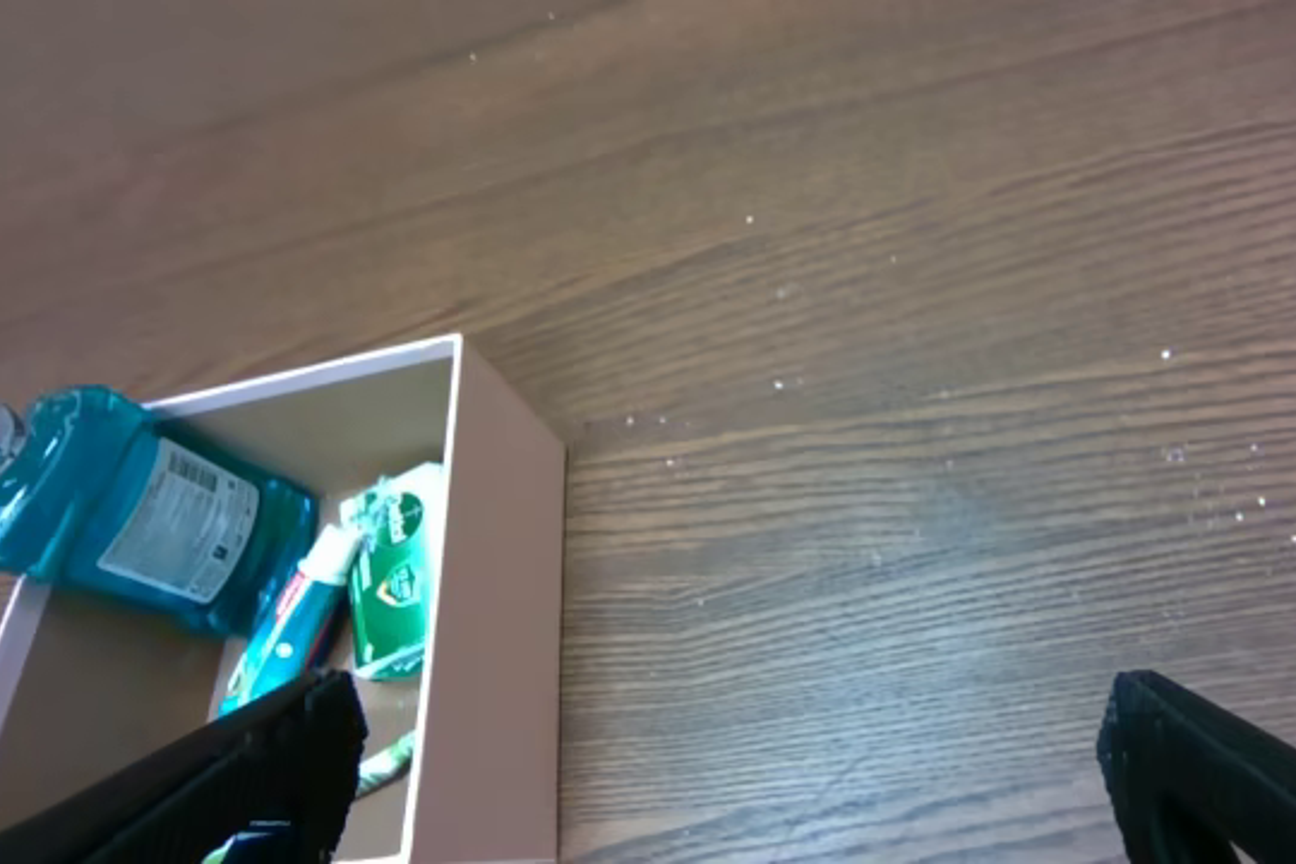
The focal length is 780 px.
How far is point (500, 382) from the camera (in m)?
0.33
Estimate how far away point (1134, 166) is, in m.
0.39
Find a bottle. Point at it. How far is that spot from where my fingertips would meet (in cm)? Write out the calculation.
Where the fingertips would meet: at (718, 715), depth: about 9.5 cm
Bottle: at (111, 507), depth: about 30.6 cm
Forward = object depth - fingertip depth = 30.6 - 9.5 = 21.1 cm
Right of the fingertips: about -24.1 cm
Down from the fingertips: about -0.4 cm
Distance = sqrt(forward^2 + right^2 + down^2) = sqrt(21.1^2 + (-24.1)^2 + (-0.4)^2) = 32.0 cm
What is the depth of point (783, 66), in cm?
49.0
